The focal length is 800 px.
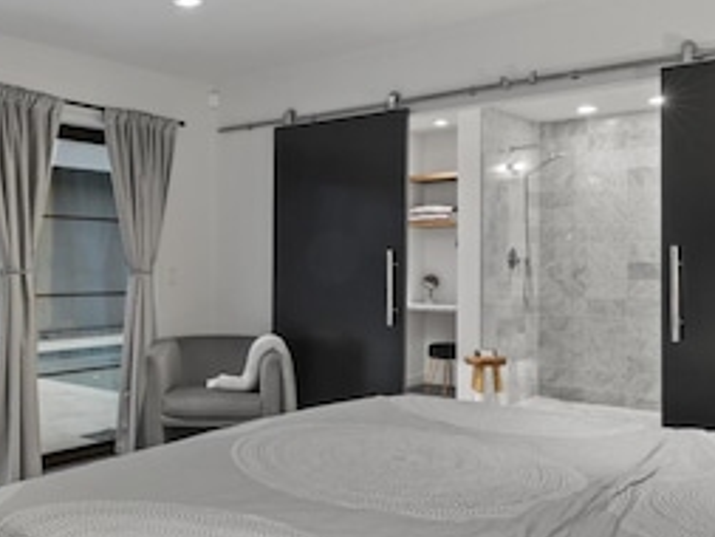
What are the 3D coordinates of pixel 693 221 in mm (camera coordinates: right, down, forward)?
(1470, -208, 4094)

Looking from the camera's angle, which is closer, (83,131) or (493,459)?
(493,459)

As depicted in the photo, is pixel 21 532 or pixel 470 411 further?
pixel 470 411

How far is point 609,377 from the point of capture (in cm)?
576

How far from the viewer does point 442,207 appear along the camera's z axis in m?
5.15

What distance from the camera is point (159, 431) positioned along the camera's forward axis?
15.5 ft

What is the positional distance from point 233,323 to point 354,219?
1.27 meters

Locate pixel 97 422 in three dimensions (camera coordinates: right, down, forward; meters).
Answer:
(-1.72, 1.02, 5.05)

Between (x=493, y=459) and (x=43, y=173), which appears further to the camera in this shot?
(x=43, y=173)

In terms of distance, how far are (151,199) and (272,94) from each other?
3.60 ft

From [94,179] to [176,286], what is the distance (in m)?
0.93

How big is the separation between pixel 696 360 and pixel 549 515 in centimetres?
246

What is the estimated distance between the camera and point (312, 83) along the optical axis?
5.26 meters

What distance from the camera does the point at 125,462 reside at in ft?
6.91

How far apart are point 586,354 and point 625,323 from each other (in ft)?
1.04

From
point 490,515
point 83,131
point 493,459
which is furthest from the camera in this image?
point 83,131

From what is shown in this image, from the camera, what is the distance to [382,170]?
4.93 meters

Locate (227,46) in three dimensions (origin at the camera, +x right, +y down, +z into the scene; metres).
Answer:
(-0.80, -1.32, 4.76)

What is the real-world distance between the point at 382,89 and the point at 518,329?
5.80ft

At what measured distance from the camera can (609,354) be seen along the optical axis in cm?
576

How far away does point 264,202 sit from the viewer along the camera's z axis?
547 centimetres

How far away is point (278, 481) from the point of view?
6.62 ft

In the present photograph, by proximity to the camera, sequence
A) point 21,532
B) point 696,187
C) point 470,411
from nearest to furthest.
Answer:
point 21,532, point 470,411, point 696,187
